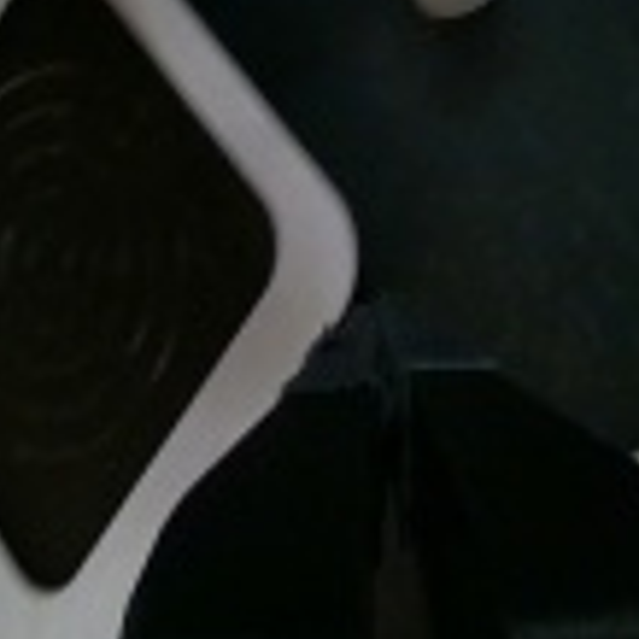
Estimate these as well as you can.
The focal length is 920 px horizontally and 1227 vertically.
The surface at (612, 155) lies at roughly 25 cm from the camera.
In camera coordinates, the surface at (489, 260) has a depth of 26 cm.
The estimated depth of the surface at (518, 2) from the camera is 26 cm.
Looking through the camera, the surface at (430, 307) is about 26 cm away.
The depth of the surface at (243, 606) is 8 cm.
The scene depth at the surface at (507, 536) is 8 cm.
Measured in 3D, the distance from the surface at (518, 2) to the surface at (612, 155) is 4 cm.
